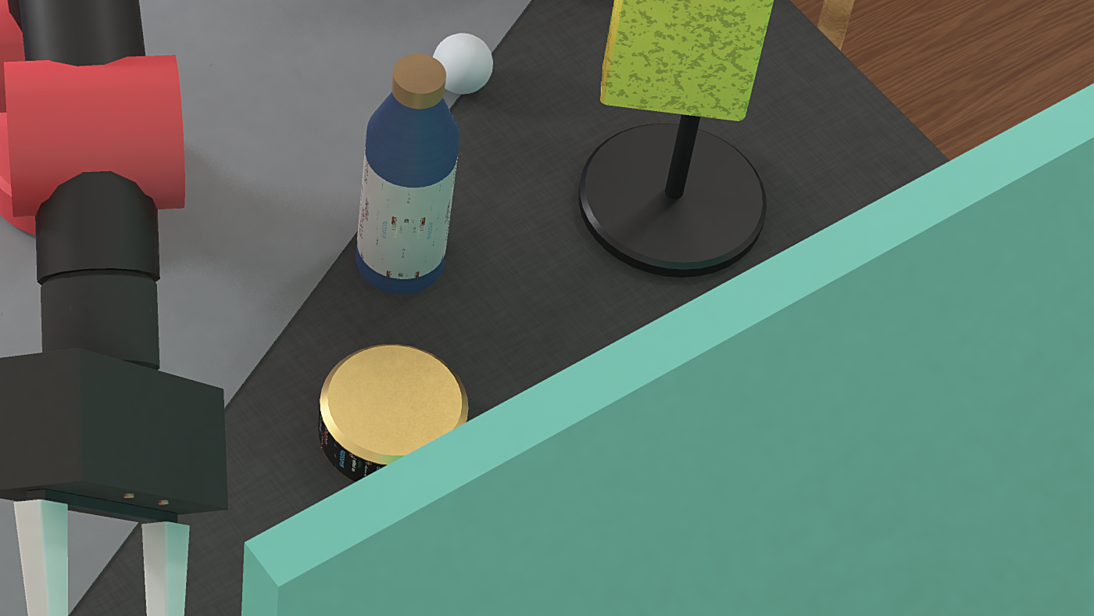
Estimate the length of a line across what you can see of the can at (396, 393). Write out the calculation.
Physical size ≈ 8.6 cm
Edges: (318, 436), (448, 366)
Size in the image = sqrt((448 - 318)^2 + (436 - 366)^2) = 148 px
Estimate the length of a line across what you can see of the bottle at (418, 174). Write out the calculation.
Physical size ≈ 5.2 cm
Edges: (363, 169), (454, 178)
Size in the image = sqrt((454 - 363)^2 + (178 - 169)^2) = 91 px
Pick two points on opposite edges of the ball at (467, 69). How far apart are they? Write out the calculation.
Physical size ≈ 3.7 cm
Edges: (454, 35), (475, 90)
Size in the image = sqrt((475 - 454)^2 + (90 - 35)^2) = 59 px
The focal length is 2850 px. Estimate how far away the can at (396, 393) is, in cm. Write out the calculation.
Distance = focal length * physical size / size in the image = 2850 * 8.6 / 148 = 165.6 cm
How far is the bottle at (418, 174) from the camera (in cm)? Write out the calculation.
Distance = focal length * physical size / size in the image = 2850 * 5.2 / 91 = 162.9 cm
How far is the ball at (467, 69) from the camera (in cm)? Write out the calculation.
Distance = focal length * physical size / size in the image = 2850 * 3.7 / 59 = 178.7 cm
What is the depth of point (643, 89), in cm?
139.0
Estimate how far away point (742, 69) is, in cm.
137.4
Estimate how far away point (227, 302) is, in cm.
169.9
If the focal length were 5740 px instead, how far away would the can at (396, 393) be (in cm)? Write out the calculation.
Distance = focal length * physical size / size in the image = 5740 * 8.6 / 148 = 333.5 cm
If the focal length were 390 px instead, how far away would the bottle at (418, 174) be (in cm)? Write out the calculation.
Distance = focal length * physical size / size in the image = 390 * 5.2 / 91 = 22.3 cm
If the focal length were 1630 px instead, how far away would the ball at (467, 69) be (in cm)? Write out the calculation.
Distance = focal length * physical size / size in the image = 1630 * 3.7 / 59 = 102.2 cm
